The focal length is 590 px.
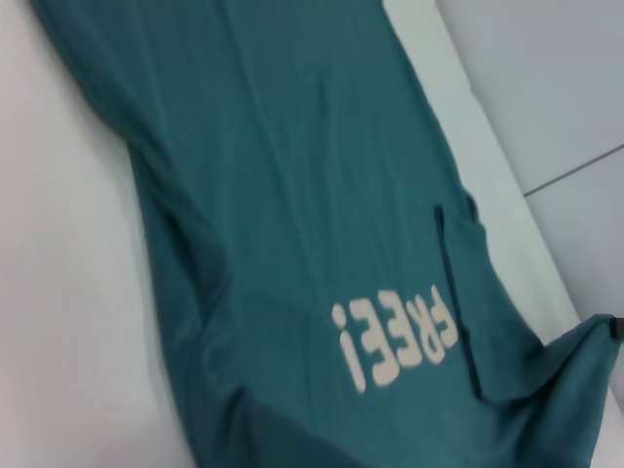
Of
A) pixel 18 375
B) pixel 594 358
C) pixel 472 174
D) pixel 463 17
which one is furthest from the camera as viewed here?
pixel 463 17

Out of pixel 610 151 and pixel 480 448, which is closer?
pixel 480 448

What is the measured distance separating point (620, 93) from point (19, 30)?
2.636 feet

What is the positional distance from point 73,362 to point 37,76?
12.3 cm

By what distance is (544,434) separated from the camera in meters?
0.477

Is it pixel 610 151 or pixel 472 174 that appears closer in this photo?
pixel 472 174

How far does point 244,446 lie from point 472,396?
26.1cm

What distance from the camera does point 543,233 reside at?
0.879m

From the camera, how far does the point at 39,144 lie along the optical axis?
0.239 meters

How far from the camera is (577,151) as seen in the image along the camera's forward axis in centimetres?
85.7

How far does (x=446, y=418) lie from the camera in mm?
400

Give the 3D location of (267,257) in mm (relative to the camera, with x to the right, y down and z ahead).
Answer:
(-21, 11, 322)

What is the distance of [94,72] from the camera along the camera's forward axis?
0.271m

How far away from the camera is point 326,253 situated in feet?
1.224

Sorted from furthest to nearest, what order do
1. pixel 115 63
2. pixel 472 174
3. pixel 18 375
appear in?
pixel 472 174 → pixel 115 63 → pixel 18 375

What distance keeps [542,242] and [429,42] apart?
0.326m

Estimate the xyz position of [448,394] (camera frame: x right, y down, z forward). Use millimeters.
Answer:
(100, 110, 417)

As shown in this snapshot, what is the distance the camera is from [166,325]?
0.247m

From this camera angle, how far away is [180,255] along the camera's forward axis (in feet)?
0.890

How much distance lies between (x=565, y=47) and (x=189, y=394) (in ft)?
2.715

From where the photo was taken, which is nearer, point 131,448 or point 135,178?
point 131,448

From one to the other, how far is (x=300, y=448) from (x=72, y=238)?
0.392ft

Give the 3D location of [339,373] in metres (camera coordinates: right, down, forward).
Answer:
(0.019, 0.075, 0.326)
